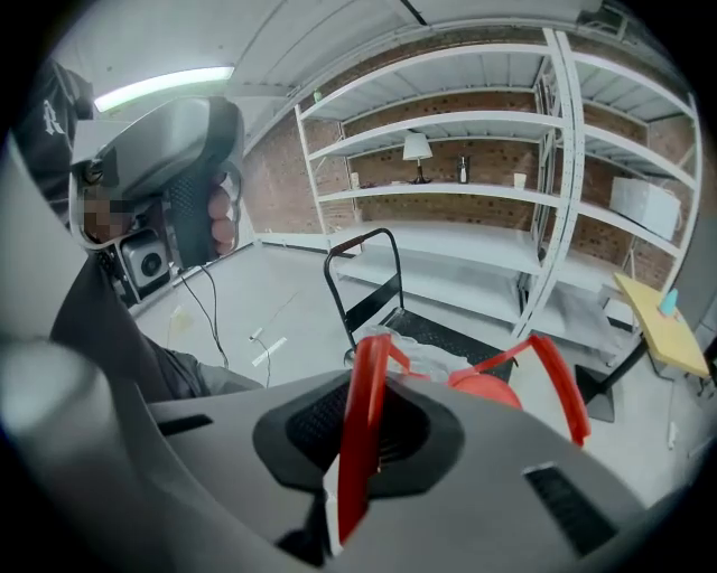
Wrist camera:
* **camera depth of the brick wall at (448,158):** 1.23 m.
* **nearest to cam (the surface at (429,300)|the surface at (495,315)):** The surface at (495,315).
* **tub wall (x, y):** Not in frame.
